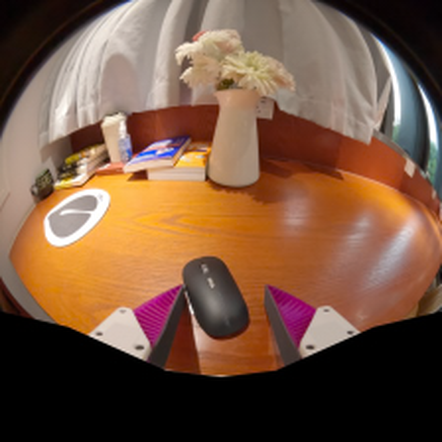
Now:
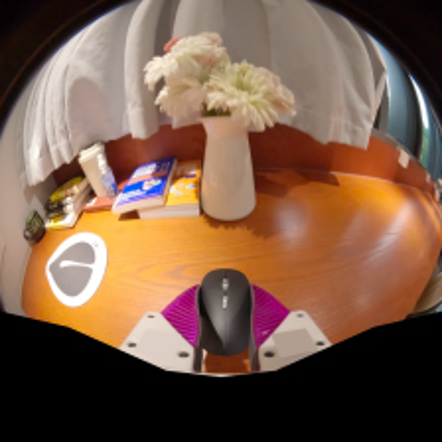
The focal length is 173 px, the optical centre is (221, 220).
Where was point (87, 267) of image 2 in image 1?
[86, 213]
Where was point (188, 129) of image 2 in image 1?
[205, 110]
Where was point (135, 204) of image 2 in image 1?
[146, 163]
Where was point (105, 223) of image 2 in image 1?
[114, 182]
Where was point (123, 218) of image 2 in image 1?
[132, 178]
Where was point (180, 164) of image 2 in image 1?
[193, 142]
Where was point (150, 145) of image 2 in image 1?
[169, 123]
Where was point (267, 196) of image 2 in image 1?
[271, 175]
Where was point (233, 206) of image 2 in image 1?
[237, 172]
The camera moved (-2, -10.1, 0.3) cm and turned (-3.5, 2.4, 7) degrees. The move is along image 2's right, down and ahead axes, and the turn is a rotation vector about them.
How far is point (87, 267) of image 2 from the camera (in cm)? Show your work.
Match in image 1: (86, 213)
Lens distortion: too large to triangulate
Depth ~ 28.6 cm
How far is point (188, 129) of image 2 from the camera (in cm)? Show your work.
Match in image 1: (205, 110)
Lens distortion: too large to triangulate
Depth ~ 44.9 cm
